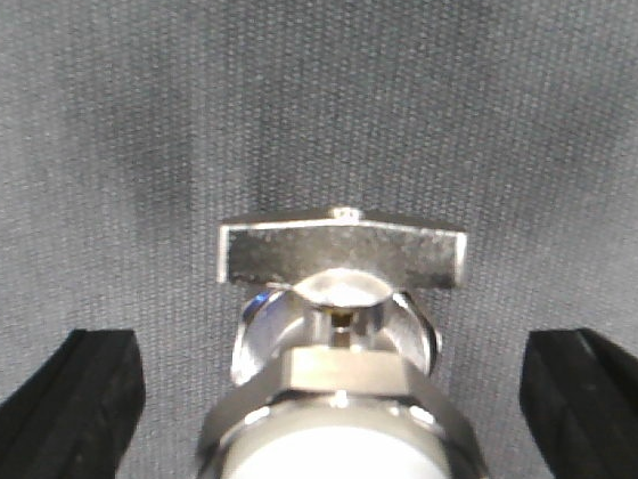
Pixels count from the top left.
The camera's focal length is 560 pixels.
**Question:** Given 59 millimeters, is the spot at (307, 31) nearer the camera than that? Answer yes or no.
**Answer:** no

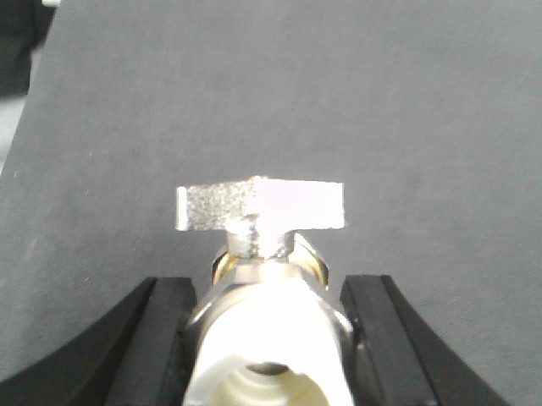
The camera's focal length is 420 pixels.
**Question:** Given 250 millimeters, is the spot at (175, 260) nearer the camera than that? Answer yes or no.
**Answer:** no

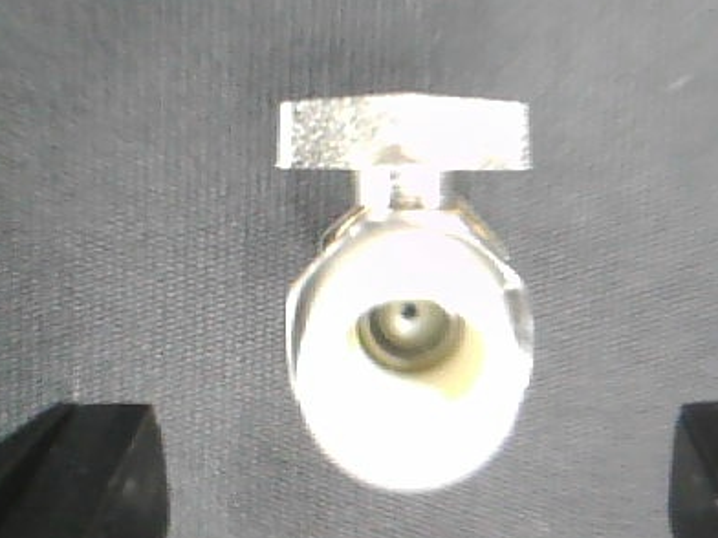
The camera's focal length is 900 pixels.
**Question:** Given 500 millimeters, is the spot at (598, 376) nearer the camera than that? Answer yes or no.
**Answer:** yes

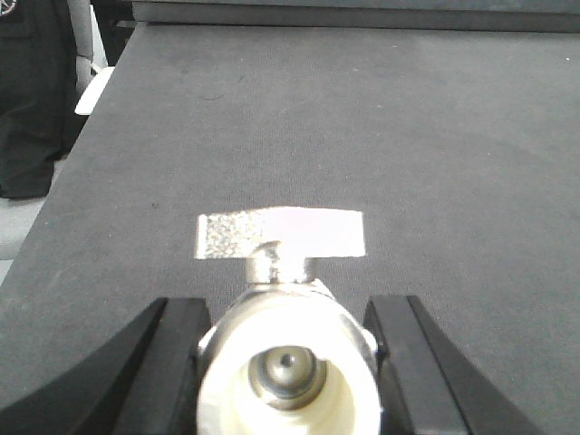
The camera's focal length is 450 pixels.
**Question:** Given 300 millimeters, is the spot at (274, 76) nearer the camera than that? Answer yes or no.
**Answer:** no

